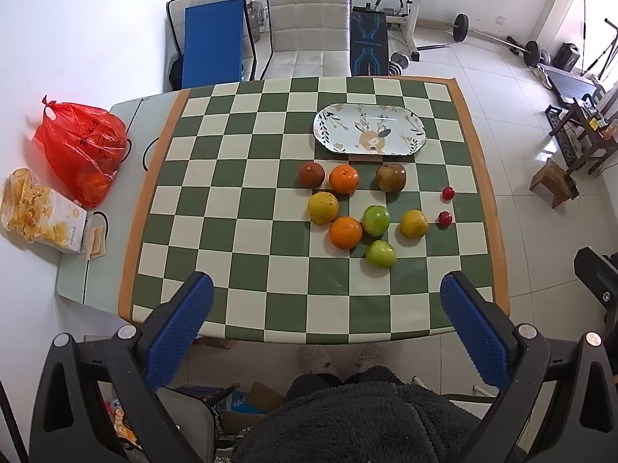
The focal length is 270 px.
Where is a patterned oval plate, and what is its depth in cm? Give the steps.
Position in the image: (347, 127)
Endpoints: (313, 126), (425, 132)
Size in pixels = √((425 − 313)² + (132 − 126)²) = 112 px
Real size ≈ 27.8 cm
Depth = focal length × real size / size in pixels = 270 × 27.8 / 112 = 67.0 cm
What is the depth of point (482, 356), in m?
0.066
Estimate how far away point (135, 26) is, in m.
0.775
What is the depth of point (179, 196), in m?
0.585
